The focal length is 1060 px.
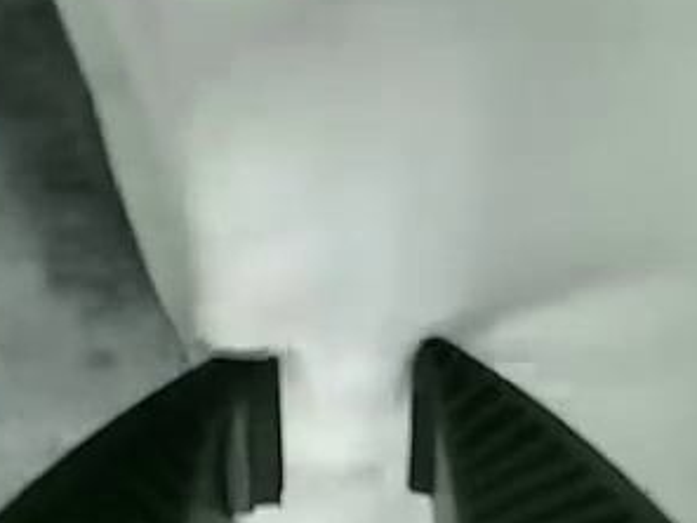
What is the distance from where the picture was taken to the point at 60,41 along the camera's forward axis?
0.09 m

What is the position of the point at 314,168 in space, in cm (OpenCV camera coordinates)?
(-0.3, -0.9, 10.7)

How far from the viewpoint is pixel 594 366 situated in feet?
0.44

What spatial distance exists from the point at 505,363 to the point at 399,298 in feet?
0.06

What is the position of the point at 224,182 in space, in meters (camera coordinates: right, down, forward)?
(-0.012, -0.008, 0.107)

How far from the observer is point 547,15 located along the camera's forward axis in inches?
3.81

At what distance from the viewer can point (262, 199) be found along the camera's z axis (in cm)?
10.9

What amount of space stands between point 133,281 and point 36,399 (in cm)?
2.3

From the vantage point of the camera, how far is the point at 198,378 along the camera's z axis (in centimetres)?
12.2

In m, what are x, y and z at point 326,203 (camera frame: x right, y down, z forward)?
(-0.002, -0.006, 0.111)

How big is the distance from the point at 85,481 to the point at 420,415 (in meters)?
0.04

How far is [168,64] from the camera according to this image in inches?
3.74

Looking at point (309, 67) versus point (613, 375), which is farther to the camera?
point (613, 375)

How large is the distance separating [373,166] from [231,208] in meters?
0.01

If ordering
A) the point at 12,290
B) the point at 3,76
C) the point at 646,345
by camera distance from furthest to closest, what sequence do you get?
1. the point at 646,345
2. the point at 12,290
3. the point at 3,76

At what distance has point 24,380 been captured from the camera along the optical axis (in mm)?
125

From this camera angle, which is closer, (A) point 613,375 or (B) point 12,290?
(B) point 12,290

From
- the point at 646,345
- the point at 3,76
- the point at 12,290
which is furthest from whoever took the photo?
the point at 646,345

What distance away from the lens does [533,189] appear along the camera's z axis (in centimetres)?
11.3

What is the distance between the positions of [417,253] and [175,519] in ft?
0.12

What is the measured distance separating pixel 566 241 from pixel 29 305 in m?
0.06

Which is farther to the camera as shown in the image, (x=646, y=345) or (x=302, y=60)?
(x=646, y=345)

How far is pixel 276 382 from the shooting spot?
123 millimetres
